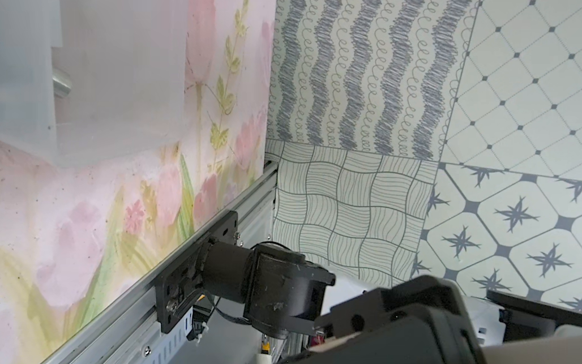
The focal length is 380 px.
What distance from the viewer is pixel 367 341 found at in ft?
0.410

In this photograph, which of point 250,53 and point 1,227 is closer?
point 1,227

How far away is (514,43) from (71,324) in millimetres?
636

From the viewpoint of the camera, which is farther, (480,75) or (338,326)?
(480,75)

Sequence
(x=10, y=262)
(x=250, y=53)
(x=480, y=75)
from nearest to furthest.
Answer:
(x=10, y=262) → (x=250, y=53) → (x=480, y=75)

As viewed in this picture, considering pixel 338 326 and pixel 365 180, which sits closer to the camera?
pixel 338 326

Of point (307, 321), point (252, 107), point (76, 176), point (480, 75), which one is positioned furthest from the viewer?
point (480, 75)

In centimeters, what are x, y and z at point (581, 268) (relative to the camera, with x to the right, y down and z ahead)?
(40.7, 12.4, 66.7)

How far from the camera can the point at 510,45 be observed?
614 mm

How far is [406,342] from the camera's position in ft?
0.424

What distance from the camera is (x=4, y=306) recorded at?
0.647 ft

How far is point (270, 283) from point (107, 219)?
7.35 inches

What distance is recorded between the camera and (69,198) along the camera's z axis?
0.793 feet

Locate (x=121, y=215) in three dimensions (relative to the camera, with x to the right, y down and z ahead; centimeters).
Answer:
(-14.6, 2.7, 30.3)

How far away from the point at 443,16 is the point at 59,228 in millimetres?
585

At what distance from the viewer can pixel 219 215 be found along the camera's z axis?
1.682 feet

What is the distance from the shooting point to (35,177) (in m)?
0.211

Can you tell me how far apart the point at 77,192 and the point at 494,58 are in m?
0.584

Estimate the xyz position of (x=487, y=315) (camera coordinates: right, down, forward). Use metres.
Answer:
(0.201, 0.136, 0.461)

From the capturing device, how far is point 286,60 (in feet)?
2.291

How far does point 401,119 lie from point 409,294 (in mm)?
543

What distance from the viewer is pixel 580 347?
121 millimetres

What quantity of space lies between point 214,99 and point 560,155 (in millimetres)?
488
